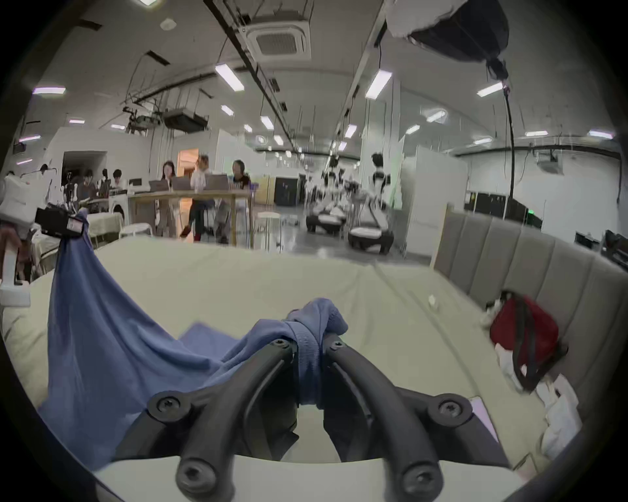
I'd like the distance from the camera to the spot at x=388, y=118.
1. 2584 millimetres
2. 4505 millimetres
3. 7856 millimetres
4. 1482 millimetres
2.
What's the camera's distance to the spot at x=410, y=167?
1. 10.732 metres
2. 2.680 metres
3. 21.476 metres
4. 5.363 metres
2.
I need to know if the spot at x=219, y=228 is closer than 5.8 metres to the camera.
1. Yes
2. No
1.
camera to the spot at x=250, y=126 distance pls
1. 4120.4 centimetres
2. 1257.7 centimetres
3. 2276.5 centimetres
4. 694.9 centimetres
4.
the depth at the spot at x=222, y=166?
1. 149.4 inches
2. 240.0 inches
2.
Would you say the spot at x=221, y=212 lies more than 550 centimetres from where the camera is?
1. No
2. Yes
1.
